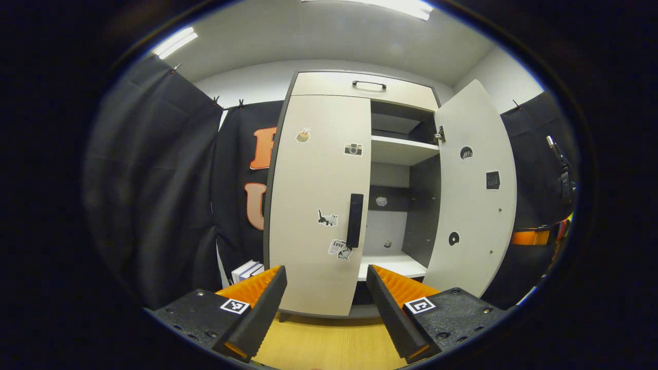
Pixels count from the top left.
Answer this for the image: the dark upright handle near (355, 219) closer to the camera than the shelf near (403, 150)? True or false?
true
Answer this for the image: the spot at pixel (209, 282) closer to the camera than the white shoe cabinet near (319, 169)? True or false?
false
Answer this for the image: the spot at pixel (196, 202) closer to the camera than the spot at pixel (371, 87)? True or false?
false
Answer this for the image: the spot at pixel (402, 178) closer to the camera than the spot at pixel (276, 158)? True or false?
false
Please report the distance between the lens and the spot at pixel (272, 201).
approximately 16.4 inches
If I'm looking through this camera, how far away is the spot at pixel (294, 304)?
approximately 15.7 inches
